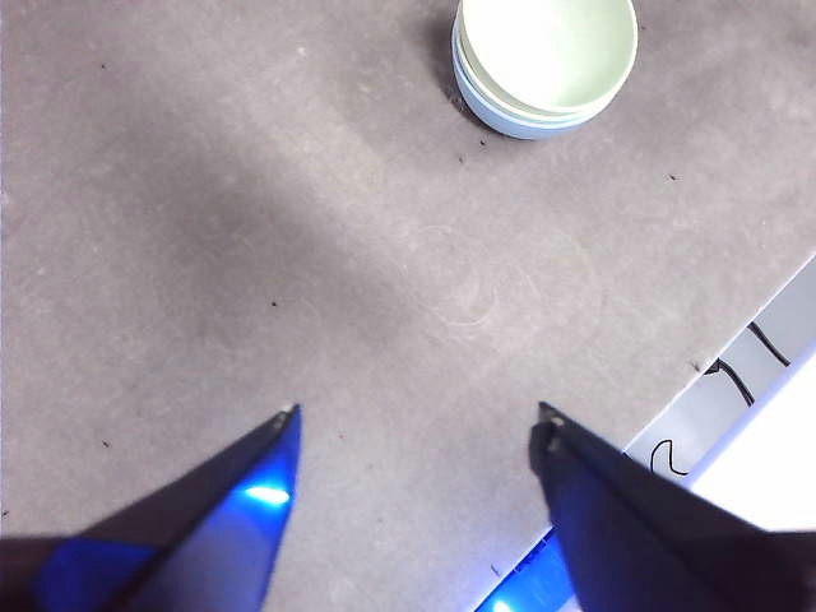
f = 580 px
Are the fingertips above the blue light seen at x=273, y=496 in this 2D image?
yes
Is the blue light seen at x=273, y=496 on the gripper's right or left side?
left
